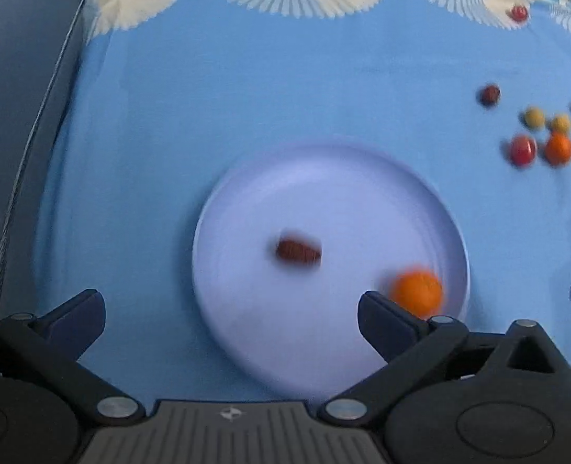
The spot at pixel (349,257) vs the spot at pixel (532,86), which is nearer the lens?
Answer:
The spot at pixel (349,257) is in front.
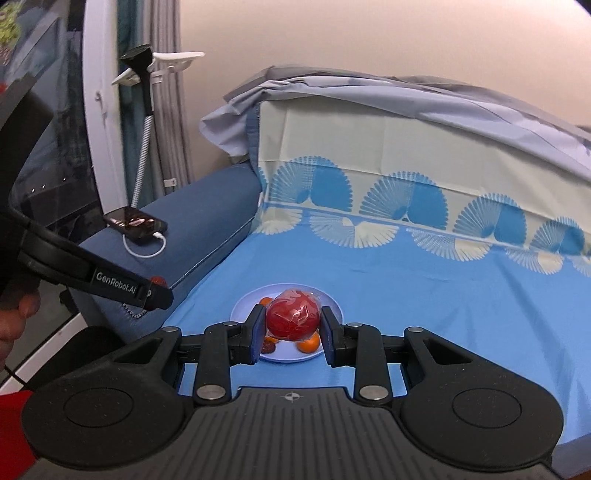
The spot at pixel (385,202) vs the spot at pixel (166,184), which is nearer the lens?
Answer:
The spot at pixel (385,202) is in front.
